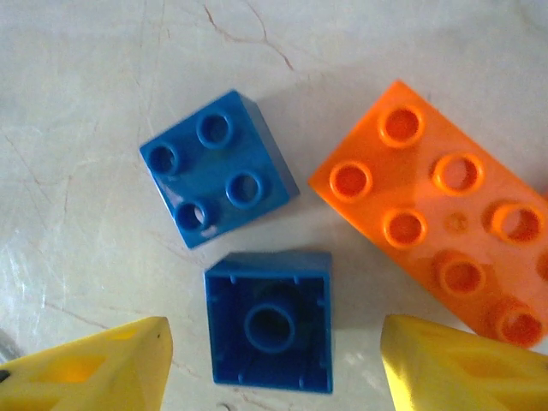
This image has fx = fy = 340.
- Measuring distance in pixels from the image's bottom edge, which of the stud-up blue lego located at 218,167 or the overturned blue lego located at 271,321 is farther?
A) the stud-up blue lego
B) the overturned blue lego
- A)
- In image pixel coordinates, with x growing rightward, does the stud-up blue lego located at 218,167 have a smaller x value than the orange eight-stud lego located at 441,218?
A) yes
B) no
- A)
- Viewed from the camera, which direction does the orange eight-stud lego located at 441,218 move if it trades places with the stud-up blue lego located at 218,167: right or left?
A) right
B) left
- B)
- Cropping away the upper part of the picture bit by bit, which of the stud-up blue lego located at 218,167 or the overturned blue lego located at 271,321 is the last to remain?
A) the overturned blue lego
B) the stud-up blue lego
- A)
